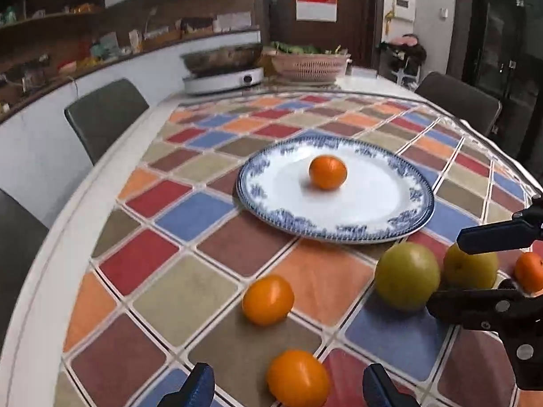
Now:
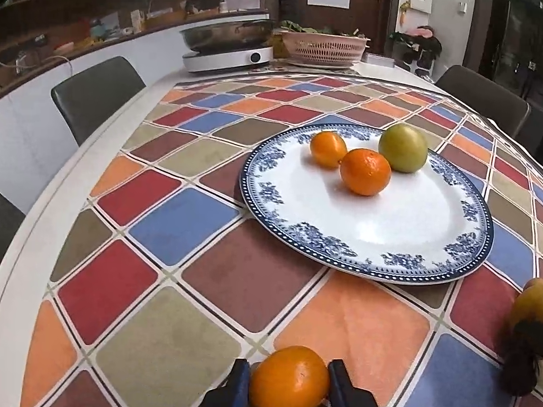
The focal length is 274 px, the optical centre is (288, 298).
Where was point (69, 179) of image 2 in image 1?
[95, 187]
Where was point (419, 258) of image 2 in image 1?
[364, 227]
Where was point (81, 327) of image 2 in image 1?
[119, 285]
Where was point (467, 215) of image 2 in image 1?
[413, 197]
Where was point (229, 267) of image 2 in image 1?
[230, 240]
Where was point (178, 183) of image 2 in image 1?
[190, 188]
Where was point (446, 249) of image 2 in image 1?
[389, 221]
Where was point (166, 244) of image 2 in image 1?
[184, 229]
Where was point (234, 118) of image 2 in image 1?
[231, 135]
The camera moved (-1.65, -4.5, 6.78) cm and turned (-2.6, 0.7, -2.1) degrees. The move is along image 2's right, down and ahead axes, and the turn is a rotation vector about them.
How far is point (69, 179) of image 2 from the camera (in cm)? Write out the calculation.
Same point in image 1: (95, 187)
Lens distortion: too large to triangulate
Estimated depth: about 24.6 cm
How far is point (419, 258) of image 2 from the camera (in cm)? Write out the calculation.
Same point in image 1: (364, 227)
Lens distortion: too large to triangulate
Estimated depth: about 16.1 cm
